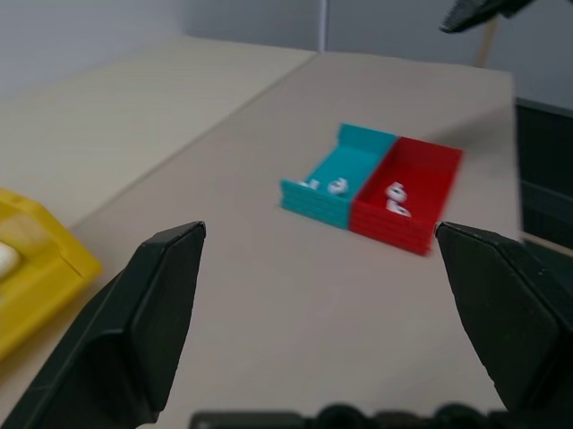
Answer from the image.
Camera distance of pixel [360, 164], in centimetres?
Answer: 40.1 cm
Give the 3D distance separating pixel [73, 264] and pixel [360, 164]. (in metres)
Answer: 0.296 m
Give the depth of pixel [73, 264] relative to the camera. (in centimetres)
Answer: 23.5 cm
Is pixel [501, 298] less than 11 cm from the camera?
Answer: yes
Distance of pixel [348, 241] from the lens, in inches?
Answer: 12.0 in
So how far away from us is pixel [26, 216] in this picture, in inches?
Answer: 9.6 in
